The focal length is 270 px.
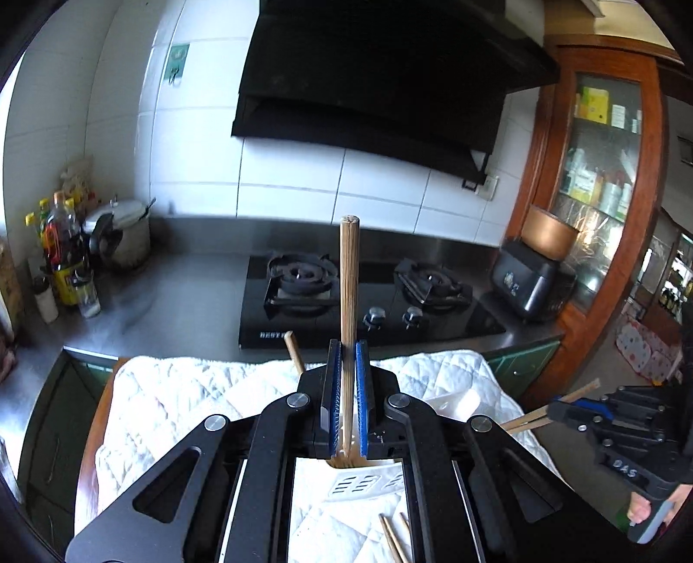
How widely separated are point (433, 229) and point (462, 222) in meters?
0.147

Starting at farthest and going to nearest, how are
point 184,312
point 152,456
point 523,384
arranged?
point 523,384
point 184,312
point 152,456

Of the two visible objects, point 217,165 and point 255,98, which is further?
point 217,165

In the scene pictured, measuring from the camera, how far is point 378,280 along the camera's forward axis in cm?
84.7

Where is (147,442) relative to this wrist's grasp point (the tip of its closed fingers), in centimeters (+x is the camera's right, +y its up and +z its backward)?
(-28.2, -19.1, -10.7)

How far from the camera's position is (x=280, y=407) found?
0.244 feet

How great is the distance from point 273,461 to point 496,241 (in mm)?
1328

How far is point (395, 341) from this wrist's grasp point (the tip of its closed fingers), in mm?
491

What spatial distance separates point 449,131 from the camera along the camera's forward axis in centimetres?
74.2

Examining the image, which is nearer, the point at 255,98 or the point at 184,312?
the point at 184,312

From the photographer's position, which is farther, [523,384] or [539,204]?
[539,204]

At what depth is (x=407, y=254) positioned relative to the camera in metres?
1.019

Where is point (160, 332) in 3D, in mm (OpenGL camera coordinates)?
(-399, -111, -453)

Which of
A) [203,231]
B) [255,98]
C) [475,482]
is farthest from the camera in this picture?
[203,231]

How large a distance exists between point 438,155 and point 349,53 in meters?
0.449

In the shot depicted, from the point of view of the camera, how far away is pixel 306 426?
72 millimetres

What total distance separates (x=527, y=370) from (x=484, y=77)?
106.2cm

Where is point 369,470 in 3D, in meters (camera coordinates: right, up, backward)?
(0.017, -0.162, -0.185)

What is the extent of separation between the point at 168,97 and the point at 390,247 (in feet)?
3.150

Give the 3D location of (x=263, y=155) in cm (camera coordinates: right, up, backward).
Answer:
(-26.6, 38.6, -73.7)

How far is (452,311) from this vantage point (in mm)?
761

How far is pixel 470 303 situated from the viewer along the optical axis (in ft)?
2.687

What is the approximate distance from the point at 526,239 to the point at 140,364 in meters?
1.133

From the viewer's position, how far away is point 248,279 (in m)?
0.697

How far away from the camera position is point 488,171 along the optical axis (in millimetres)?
947

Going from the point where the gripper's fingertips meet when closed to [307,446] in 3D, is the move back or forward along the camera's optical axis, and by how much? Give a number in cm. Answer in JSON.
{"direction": "back", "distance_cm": 6.5}

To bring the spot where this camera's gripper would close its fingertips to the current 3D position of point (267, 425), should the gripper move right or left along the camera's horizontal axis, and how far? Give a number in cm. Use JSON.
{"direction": "left", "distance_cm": 2.3}
